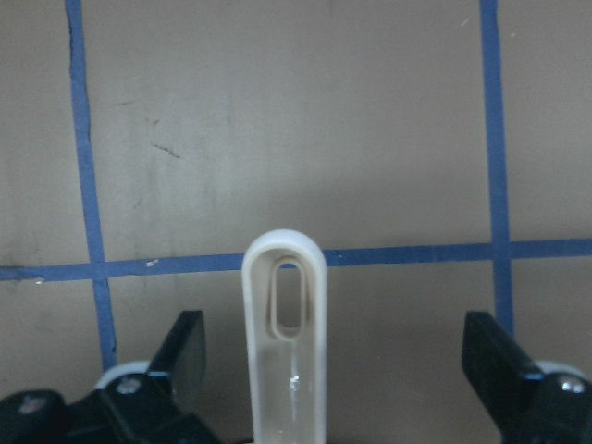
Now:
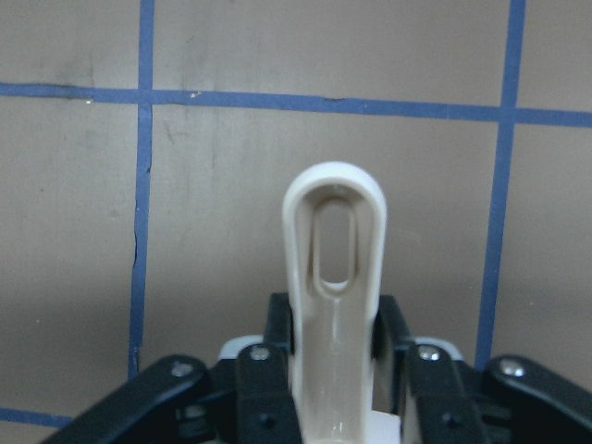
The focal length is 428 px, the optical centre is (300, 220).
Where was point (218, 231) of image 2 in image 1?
hidden
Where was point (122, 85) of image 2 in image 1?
[72, 261]
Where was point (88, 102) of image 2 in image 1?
[38, 282]
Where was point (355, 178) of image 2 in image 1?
moved
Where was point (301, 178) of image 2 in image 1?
moved
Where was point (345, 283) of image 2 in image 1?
moved
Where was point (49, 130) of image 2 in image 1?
[2, 316]
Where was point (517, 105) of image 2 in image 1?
[511, 239]
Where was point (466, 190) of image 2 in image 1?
hidden
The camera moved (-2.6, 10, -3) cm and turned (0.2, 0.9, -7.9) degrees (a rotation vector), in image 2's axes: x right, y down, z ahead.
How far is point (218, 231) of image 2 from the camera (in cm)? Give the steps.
In image 1: hidden, so can't triangulate
Depth by eye ≈ 29.1 cm
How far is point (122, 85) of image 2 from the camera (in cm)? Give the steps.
In image 1: (72, 261)
Lens distortion: small
Corrected for the turn = (72, 261) rotated by (-0.2, -0.9, 7.9) degrees = (60, 230)
Parallax in y = 230 - 85 = 145 px
Pixels from centre = 230 - 220 = 10 px
Depth = (focal length * move down - pixels from centre * move ahead) / parallax = (428 * 10 - 10 * (-3)) / 145 = (4280 - (-30)) / 145 = 4310 / 145 = 29.7 cm
